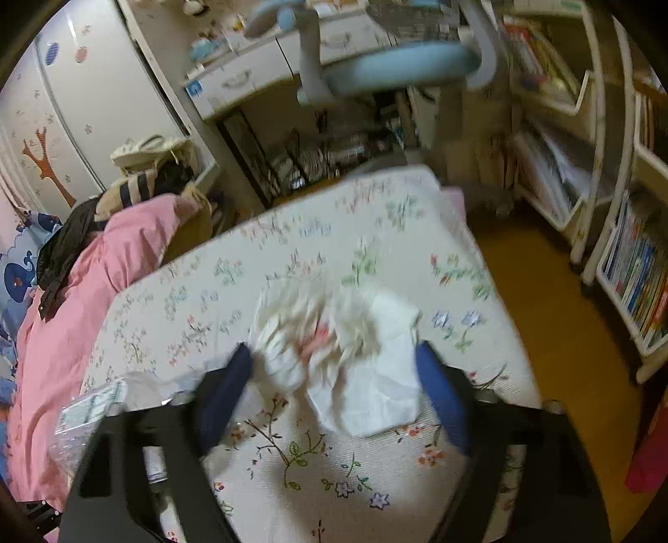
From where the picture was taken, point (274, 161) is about 122 centimetres away.
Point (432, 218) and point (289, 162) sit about 120 centimetres from each other.
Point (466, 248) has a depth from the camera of 17 centimetres.
